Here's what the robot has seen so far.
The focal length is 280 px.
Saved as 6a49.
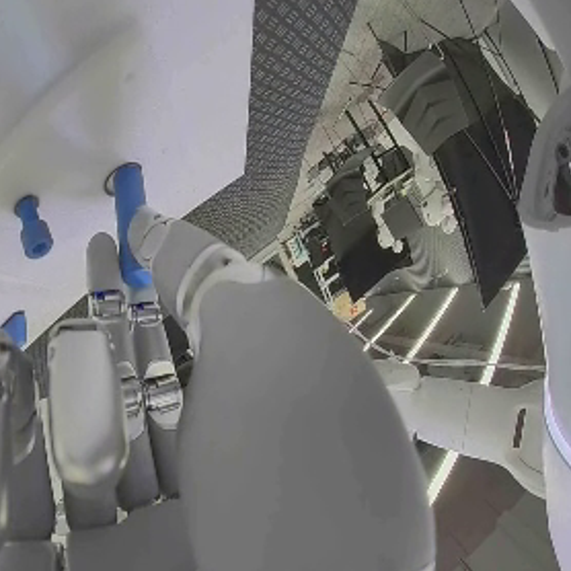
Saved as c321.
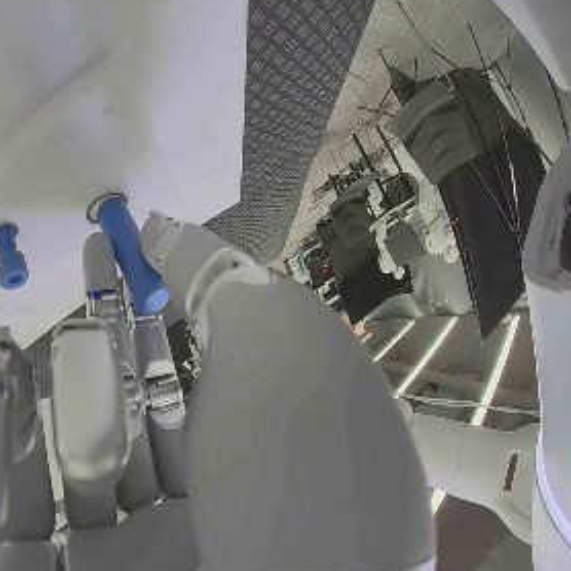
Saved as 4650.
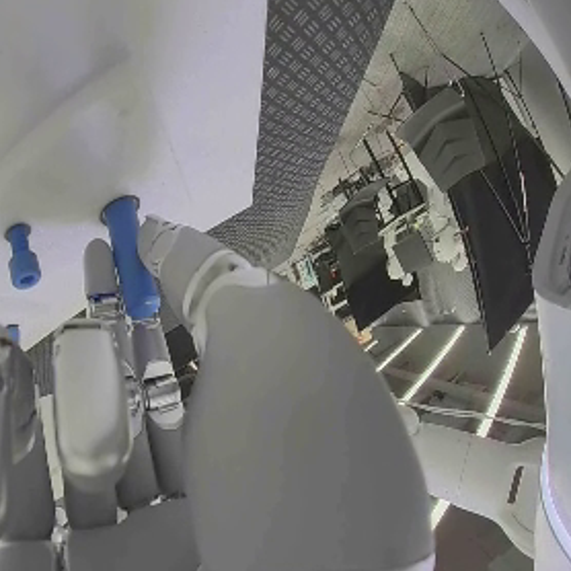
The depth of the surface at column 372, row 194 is 209.6 cm.
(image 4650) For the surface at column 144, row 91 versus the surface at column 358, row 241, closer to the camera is the surface at column 144, row 91.
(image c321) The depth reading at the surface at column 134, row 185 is 12.4 cm.
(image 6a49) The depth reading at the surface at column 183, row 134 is 14.0 cm.
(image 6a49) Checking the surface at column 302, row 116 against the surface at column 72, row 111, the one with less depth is the surface at column 72, row 111.
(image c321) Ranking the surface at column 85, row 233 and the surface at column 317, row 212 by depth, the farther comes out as the surface at column 317, row 212.
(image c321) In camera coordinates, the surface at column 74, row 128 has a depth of 7.4 cm.
